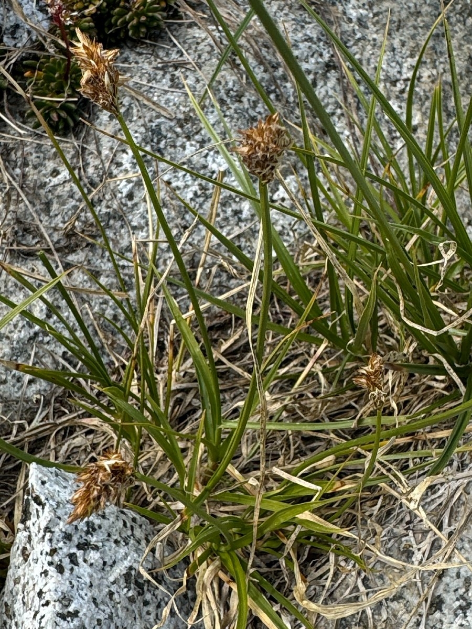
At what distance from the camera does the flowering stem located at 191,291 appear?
Approximately 214 millimetres.
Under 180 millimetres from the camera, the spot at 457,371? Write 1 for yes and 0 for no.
0
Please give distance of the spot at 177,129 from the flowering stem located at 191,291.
About 115 millimetres apart.
